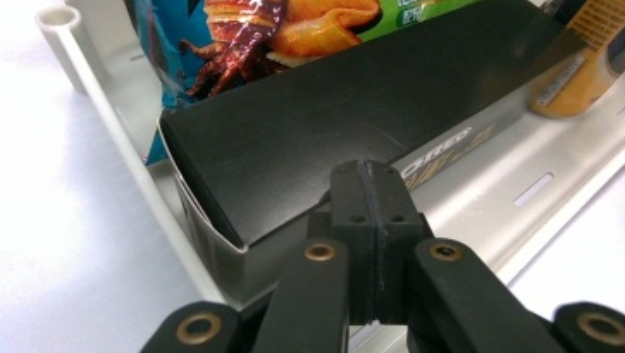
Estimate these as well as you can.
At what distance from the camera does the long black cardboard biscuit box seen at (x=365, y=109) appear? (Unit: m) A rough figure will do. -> About 0.12 m from the camera.
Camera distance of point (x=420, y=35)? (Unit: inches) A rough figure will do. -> Approximately 6 in.
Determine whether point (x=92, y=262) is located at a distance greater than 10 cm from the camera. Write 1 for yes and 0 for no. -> 1
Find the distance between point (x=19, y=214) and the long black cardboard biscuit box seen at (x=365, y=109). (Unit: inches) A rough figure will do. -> roughly 5 in
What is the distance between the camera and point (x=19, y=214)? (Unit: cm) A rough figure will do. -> The camera is 15 cm from point (x=19, y=214).
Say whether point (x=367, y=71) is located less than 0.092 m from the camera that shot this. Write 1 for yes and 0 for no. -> 0
